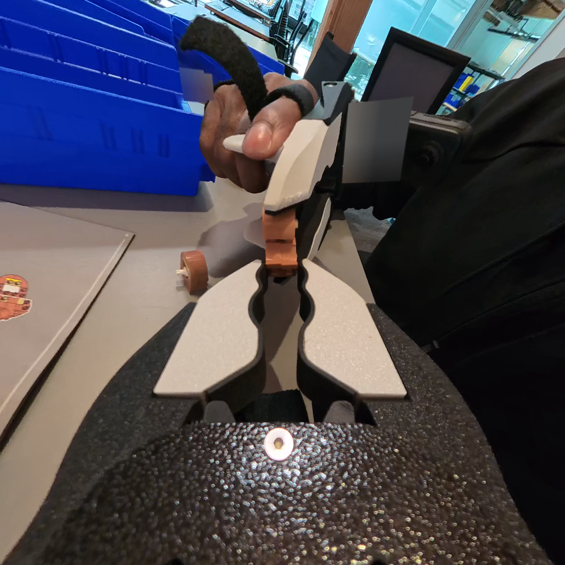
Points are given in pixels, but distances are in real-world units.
est. distance the point at x=310, y=134 to the point at x=475, y=248: 23.2 cm.
the point at x=475, y=248 distance from lens: 24.6 cm.
distance from camera to the point at x=310, y=134: 11.3 cm.
camera-nearest of the point at x=121, y=397 and the point at x=485, y=272: The point at x=121, y=397.
more distant of the point at x=542, y=147 / the point at x=310, y=375: The point at x=542, y=147.
sensor-to-point at x=483, y=174 distance: 26.2 cm.
